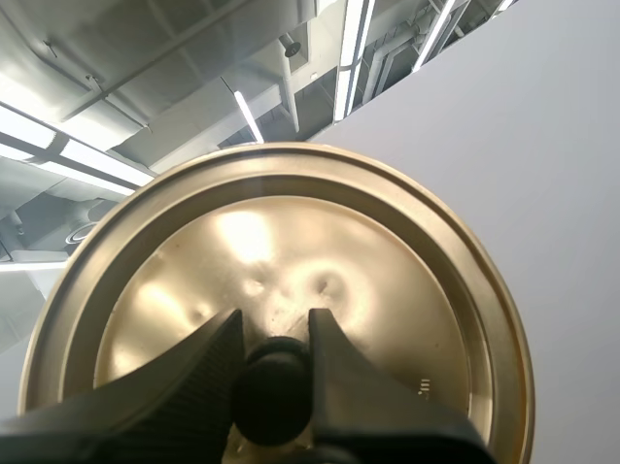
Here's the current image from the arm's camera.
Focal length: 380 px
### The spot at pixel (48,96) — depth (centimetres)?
24.1 centimetres

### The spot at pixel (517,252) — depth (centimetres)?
19.8 centimetres

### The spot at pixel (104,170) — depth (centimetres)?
28.0 centimetres

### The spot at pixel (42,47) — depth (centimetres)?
22.0 centimetres

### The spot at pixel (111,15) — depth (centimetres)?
22.3 centimetres

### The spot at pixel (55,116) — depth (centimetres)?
25.2 centimetres

